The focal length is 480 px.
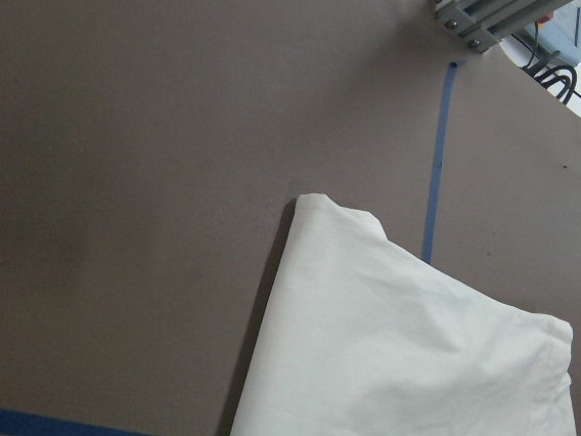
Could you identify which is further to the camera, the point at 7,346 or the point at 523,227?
the point at 523,227

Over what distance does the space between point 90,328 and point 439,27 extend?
1.249 ft

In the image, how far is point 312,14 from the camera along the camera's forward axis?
13.75 inches

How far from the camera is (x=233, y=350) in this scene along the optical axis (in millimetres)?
268

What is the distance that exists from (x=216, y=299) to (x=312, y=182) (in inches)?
4.10

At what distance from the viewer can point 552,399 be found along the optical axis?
0.417 m

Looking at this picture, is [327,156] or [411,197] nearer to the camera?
[327,156]

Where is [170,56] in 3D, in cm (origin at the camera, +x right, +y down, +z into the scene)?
(-7.1, -9.6, 28.1)

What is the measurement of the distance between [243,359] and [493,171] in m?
0.295

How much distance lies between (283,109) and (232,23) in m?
0.064

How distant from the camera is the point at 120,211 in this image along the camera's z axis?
249 mm

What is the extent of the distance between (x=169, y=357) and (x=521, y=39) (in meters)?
0.670

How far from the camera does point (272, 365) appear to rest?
0.276m

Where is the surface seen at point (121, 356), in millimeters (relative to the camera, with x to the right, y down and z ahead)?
(-84, 69, 236)

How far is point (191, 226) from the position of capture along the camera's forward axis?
0.268 meters

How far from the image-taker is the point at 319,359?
11.64 inches

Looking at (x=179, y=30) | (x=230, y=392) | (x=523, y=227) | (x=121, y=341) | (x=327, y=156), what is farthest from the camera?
(x=523, y=227)

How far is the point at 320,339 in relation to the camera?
0.299m

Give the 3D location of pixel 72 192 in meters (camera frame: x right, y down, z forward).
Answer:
(-0.110, -0.013, 0.238)

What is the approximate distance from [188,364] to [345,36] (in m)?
0.262

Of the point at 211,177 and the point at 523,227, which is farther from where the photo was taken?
the point at 523,227

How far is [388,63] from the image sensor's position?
0.385 metres

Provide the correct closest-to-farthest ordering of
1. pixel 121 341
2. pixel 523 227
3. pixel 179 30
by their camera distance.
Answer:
1. pixel 121 341
2. pixel 179 30
3. pixel 523 227
